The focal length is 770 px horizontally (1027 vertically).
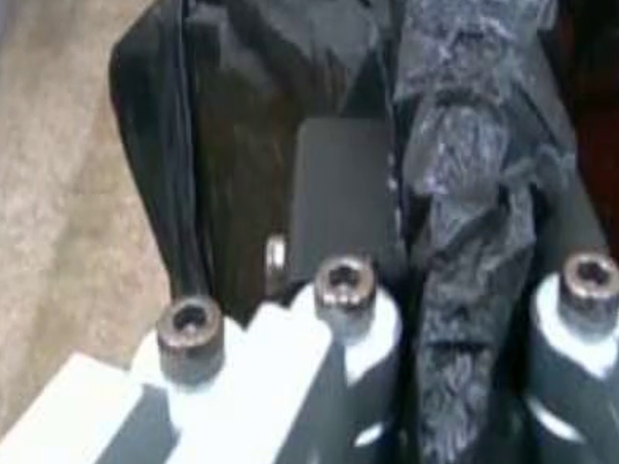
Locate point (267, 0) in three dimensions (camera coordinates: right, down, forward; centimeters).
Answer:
(-0.8, -3.5, 15.2)

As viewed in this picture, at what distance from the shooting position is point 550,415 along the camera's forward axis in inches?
3.55

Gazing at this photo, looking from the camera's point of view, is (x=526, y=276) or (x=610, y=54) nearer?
(x=526, y=276)

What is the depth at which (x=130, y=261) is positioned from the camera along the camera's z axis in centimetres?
69.2

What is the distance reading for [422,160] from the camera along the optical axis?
0.319 ft

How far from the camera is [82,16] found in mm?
945

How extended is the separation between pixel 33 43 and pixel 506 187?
90.3cm

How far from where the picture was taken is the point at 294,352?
0.274 feet

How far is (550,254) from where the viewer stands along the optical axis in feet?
0.312

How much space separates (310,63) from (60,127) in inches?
28.28

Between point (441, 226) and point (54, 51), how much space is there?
0.882 m

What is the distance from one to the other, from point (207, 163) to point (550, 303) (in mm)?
98

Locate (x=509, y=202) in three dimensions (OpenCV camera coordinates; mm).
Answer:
(25, -3, 94)

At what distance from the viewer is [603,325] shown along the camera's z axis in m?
0.087

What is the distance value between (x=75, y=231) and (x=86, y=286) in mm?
59

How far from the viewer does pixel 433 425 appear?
8.7 centimetres

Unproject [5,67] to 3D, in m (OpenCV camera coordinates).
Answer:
(-0.345, -0.142, 0.878)

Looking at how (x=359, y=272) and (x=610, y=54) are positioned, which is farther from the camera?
(x=610, y=54)

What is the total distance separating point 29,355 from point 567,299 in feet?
1.966

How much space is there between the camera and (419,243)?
95 mm
